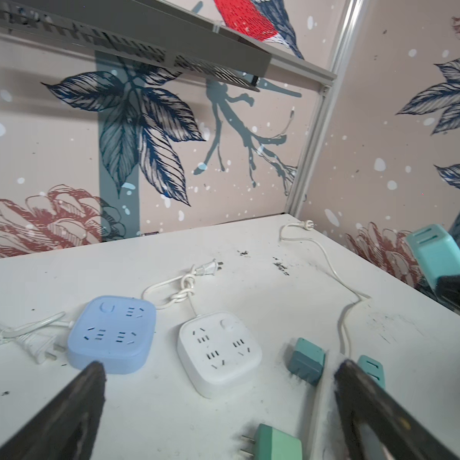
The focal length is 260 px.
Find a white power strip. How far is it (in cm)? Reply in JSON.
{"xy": [219, 352], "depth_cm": 33.6}
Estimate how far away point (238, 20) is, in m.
0.569
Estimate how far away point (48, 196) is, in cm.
48.5
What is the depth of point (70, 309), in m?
0.385
